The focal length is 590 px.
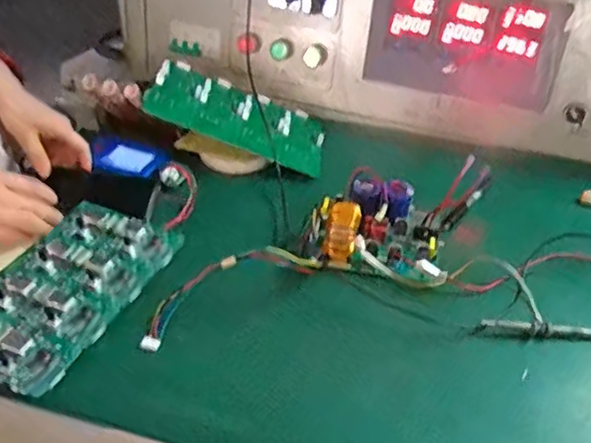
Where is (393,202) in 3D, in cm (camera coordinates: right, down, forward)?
(11.6, -2.1, 69.2)

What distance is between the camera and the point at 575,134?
782 millimetres

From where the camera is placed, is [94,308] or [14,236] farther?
[14,236]

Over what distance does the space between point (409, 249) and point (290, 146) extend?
0.252 m

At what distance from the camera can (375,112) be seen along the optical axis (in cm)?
86.6

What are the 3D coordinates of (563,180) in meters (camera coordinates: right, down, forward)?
(0.363, -0.054, 0.784)

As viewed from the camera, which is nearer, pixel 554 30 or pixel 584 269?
pixel 584 269

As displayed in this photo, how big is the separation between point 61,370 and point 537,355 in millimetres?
450

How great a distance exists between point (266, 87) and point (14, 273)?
46.2 centimetres

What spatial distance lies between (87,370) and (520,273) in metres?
0.462

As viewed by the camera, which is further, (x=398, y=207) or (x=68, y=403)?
(x=398, y=207)

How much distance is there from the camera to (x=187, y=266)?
25.07 inches

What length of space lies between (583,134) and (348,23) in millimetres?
351

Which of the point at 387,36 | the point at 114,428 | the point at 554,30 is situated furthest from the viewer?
the point at 387,36

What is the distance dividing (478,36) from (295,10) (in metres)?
0.251

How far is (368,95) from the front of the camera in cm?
86.5

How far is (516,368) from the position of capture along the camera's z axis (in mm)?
544

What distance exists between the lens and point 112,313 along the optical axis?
582 millimetres

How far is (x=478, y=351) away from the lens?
0.561 m

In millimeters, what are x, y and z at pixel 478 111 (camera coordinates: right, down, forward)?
(250, -148, 813)

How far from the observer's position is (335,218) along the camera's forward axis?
64.5 centimetres

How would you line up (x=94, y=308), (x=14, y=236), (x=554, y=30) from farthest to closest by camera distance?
1. (x=554, y=30)
2. (x=14, y=236)
3. (x=94, y=308)

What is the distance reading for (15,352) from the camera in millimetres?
537
